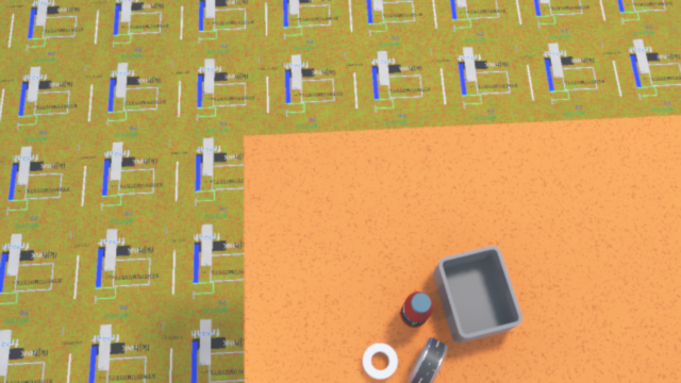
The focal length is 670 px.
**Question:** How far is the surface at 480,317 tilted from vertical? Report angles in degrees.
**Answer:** 90°

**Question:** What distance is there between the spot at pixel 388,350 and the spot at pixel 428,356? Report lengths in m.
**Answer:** 0.089 meters

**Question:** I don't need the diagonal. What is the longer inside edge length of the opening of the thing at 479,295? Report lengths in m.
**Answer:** 0.125 meters

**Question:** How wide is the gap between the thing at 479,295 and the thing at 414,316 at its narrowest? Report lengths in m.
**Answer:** 0.028 meters

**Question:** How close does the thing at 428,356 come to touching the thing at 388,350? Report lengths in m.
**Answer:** 0.025 meters

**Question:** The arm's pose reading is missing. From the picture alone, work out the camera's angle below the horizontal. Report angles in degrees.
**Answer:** 71°

